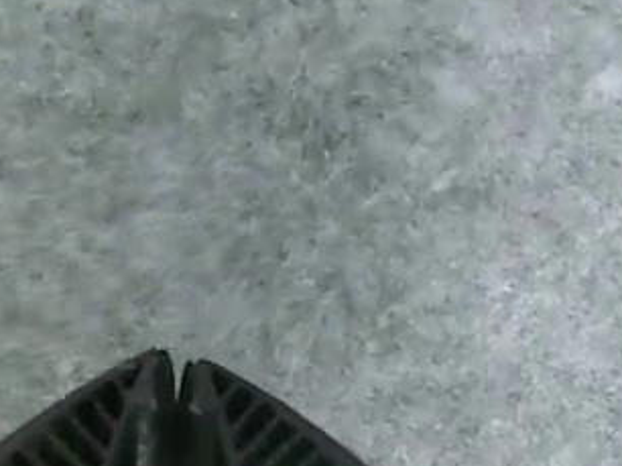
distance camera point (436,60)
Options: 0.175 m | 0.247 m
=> 0.175 m
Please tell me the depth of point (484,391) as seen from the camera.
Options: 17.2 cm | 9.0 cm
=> 17.2 cm
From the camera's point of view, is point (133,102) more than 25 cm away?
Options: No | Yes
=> No
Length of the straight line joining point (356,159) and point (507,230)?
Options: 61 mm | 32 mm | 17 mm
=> 32 mm
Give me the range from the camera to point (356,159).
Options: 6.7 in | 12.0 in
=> 6.7 in
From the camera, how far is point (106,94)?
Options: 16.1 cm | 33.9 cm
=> 16.1 cm
